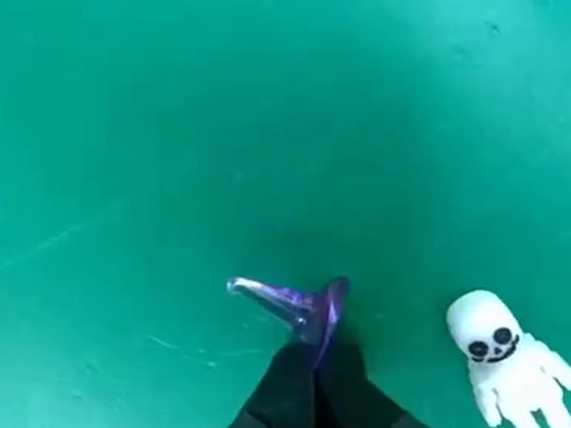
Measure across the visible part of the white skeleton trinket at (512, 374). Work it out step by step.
Real span ≈ 1.9 cm
Edges: (479, 410), (541, 344)
Apparent span = √((541 − 479)² + (410 − 344)²) = 91 px
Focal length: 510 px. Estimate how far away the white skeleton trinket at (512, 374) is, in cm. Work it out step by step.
Distance from the camera = focal length × real span ÷ apparent span = 510 × 1.9 ÷ 91 = 10.6 cm
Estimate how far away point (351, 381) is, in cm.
8.6
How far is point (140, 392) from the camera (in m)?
0.118
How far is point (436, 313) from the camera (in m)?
0.105
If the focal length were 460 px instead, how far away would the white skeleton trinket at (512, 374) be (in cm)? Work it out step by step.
Distance from the camera = focal length × real span ÷ apparent span = 460 × 1.9 ÷ 91 = 9.6 cm
